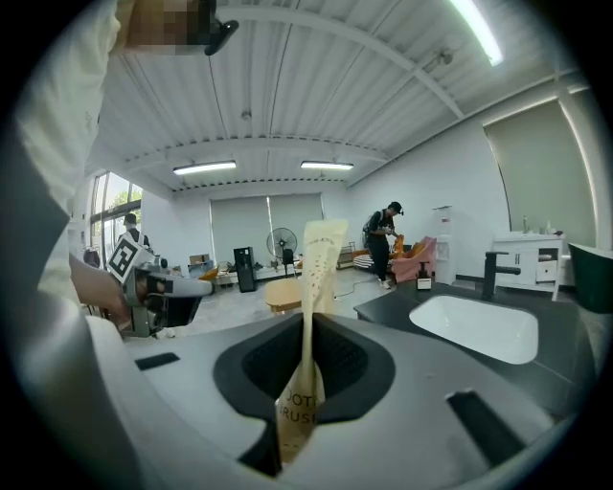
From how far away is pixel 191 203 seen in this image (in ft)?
11.533

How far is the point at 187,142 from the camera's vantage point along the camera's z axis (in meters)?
1.689

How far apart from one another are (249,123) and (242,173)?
5.866 feet

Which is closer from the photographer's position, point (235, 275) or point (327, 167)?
point (327, 167)

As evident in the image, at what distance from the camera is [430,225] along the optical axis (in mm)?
2417

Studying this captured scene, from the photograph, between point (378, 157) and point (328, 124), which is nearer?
point (328, 124)

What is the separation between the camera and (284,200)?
14.708 ft

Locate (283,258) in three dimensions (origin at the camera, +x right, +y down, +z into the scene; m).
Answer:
(-0.669, 0.509, 4.083)

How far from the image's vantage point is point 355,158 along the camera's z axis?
324.7 centimetres

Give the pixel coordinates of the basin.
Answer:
(477, 329)

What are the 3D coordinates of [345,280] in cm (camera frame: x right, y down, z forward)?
(89.0, 92.9, 323.4)

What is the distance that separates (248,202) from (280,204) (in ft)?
3.212

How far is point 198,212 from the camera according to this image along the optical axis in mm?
3600

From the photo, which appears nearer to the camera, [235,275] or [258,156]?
[258,156]

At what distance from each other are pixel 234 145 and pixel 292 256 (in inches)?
120.87

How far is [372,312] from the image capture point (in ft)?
1.687

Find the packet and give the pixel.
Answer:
(317, 272)

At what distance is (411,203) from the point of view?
2792 millimetres

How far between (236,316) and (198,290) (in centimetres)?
241.3
